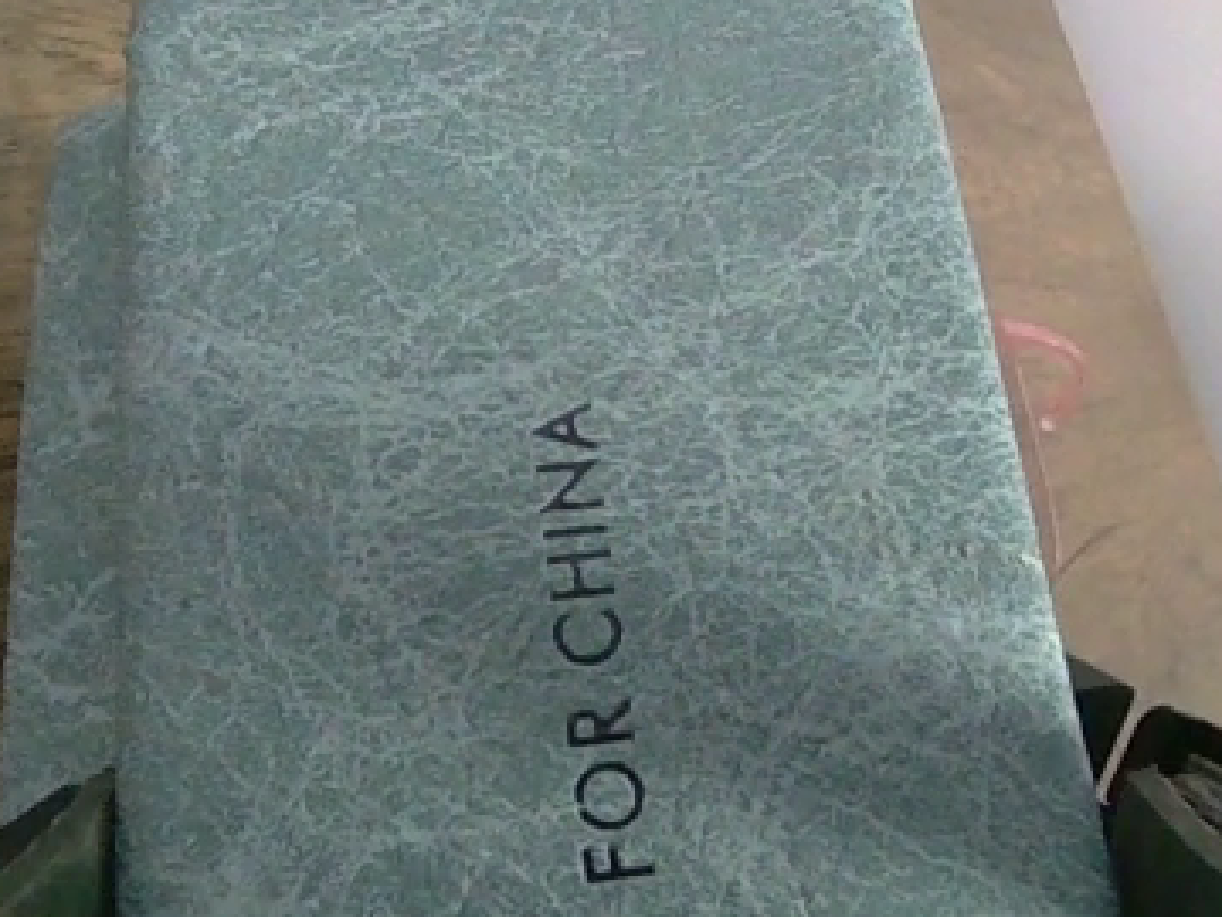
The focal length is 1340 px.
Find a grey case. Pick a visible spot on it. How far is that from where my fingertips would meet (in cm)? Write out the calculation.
Where the fingertips would meet: pixel (636, 859), depth ≈ 9.5 cm
Grey case: pixel (602, 779), depth ≈ 8.5 cm
Ahead = object depth − fingertip depth = 8.5 − 9.5 = -1.0 cm
Right of the fingertips ≈ -0.2 cm
Down from the fingertips ≈ -0.9 cm
Straight-line distance = √(ahead² + right² + down²) = √((-1.0)² + (-0.2)² + (-0.9)²) = 1.4 cm
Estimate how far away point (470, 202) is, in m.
0.097
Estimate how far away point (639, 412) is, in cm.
9.3
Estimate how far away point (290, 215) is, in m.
0.096
